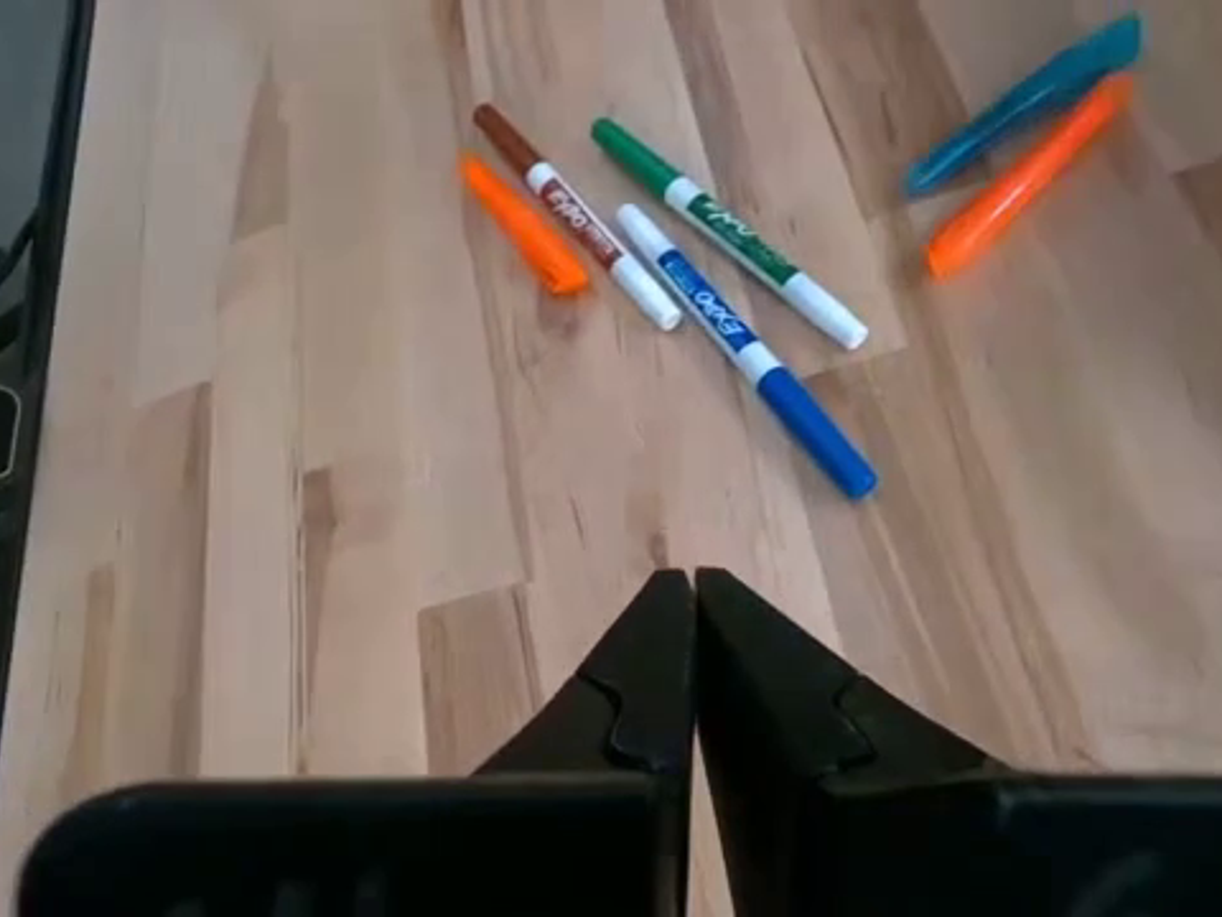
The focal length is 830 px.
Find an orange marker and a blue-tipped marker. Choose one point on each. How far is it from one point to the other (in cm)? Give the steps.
Orange marker: at (963, 240), depth ~ 25.3 cm
Blue-tipped marker: at (1057, 85), depth ~ 26.1 cm
Difference across the image ~ 6.2 cm
Depth difference = 26.1 - 25.3 = 0.8 cm
Total distance = sqrt(difference across the image**2 + depth difference**2) = sqrt(6.2**2 + 0.8**2) = 6.3 cm
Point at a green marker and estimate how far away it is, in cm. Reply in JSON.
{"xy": [640, 161], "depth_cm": 30.0}
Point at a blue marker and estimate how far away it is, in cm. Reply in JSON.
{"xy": [782, 390], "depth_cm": 25.0}
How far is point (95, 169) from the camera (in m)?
0.420
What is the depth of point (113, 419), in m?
0.352
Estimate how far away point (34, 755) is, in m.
0.304
